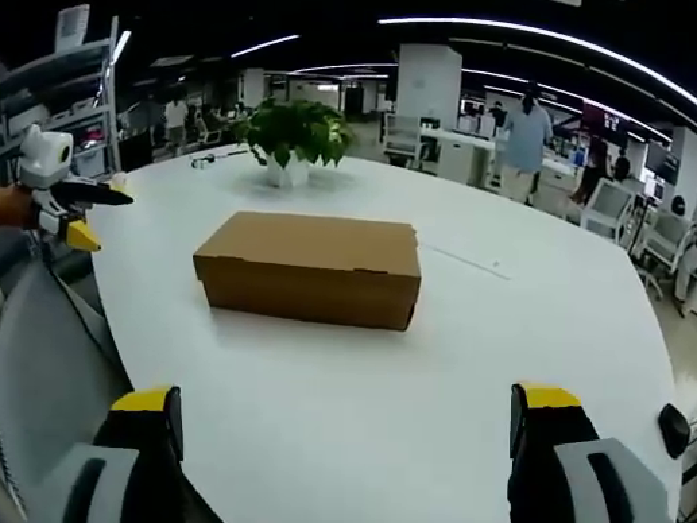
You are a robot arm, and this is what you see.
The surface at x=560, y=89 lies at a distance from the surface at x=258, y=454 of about 680.4 centimetres.
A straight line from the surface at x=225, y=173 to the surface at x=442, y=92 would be 534.3 centimetres long.
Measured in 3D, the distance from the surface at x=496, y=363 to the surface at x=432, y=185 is 79.7 centimetres.
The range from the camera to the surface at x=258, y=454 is 21.7 centimetres.
